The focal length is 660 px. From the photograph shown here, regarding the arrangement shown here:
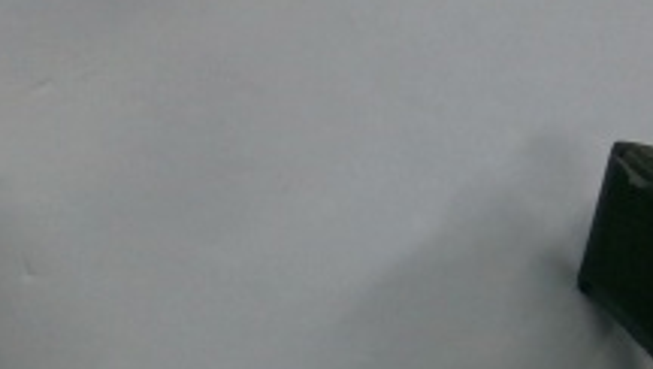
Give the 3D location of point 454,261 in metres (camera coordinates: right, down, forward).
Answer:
(0.019, 0.011, 0.102)

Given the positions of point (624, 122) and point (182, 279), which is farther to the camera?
point (624, 122)

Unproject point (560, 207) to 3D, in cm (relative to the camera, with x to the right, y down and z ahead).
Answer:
(3.6, 0.3, 10.9)

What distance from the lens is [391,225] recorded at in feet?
0.336

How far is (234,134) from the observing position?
10.4 centimetres

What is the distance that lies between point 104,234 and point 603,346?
0.242 feet

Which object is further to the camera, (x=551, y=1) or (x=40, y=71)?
(x=551, y=1)

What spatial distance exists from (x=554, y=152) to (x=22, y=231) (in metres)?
0.084

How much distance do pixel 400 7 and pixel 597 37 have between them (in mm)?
35

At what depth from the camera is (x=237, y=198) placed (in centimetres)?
10.0

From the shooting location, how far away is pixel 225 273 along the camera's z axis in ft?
0.312

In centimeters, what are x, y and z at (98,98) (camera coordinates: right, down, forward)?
(-3.7, -1.4, 10.3)

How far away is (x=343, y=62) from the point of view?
113 mm

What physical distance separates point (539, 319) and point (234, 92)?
57mm

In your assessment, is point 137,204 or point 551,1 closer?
point 137,204

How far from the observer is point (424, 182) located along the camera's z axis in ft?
0.349

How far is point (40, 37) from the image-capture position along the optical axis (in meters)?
0.105

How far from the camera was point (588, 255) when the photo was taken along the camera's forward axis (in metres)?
0.100

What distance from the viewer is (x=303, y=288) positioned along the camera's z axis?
0.096 meters

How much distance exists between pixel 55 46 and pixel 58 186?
0.084ft
